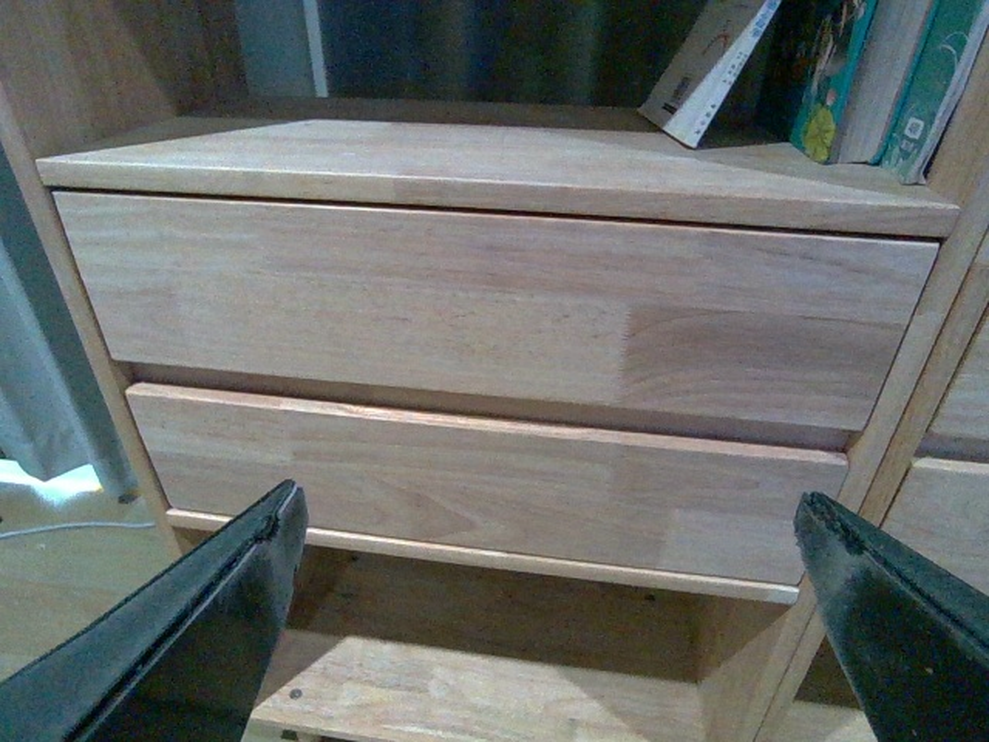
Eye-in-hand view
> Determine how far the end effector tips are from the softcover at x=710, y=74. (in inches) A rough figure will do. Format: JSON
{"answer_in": 18}
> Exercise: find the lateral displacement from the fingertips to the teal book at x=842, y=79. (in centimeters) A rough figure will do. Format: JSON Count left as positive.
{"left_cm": -21}
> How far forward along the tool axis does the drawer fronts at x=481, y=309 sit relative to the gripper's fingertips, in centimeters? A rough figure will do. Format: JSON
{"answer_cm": 30}
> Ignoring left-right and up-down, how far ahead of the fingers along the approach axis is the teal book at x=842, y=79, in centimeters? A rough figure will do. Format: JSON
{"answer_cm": 35}
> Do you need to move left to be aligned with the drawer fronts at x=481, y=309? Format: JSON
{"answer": true}
